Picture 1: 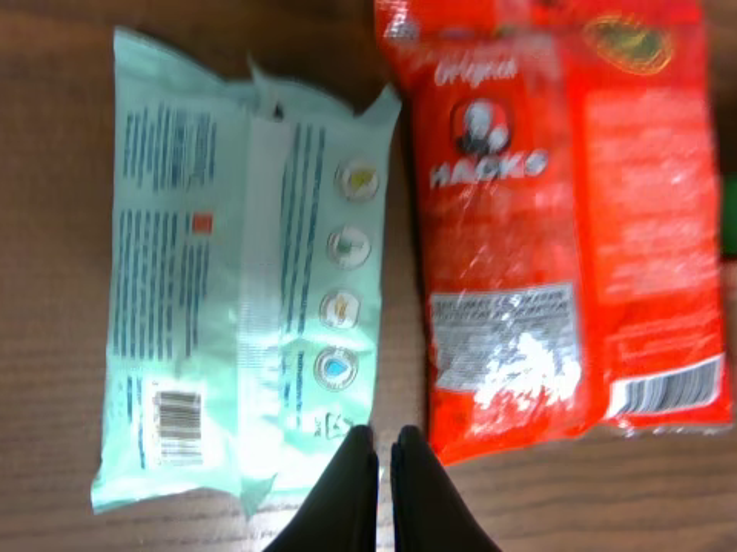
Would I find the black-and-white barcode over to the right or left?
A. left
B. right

B

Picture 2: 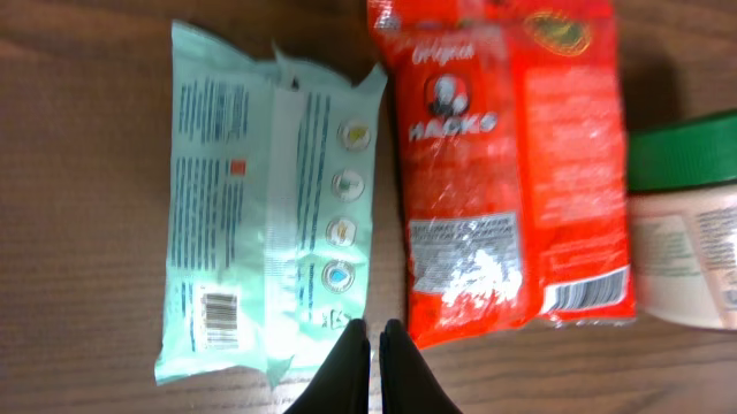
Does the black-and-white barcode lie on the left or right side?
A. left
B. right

B

